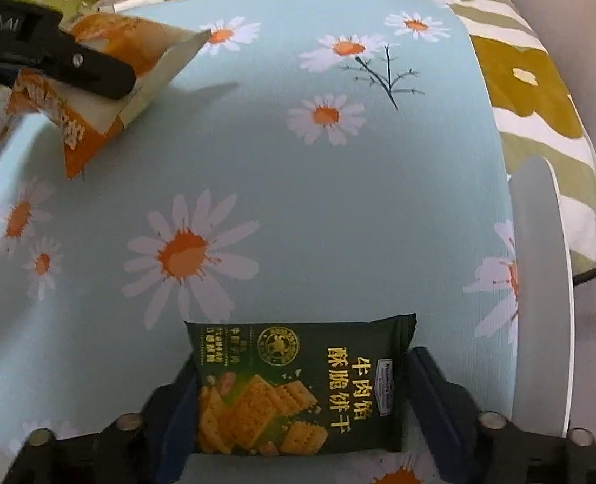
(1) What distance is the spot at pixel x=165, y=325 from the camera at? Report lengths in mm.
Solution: roughly 135 millimeters
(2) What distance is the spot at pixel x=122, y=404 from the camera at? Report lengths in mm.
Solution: roughly 119 millimeters
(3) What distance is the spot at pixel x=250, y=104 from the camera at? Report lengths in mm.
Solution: roughly 187 millimeters
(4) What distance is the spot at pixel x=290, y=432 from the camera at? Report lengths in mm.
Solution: roughly 91 millimeters
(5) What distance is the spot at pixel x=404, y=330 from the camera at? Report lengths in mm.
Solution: roughly 107 millimeters
